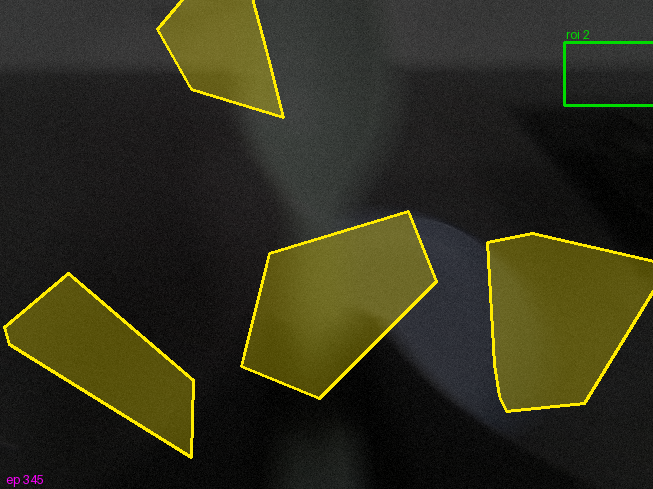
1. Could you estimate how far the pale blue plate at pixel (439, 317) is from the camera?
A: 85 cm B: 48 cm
B
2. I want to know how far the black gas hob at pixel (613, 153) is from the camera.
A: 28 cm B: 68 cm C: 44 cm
B
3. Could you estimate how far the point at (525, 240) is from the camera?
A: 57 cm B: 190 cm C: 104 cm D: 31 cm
A
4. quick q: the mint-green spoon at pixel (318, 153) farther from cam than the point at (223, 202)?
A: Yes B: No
B
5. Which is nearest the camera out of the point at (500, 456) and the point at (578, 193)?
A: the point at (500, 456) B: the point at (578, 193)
A
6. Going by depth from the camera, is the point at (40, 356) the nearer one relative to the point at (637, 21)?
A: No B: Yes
B
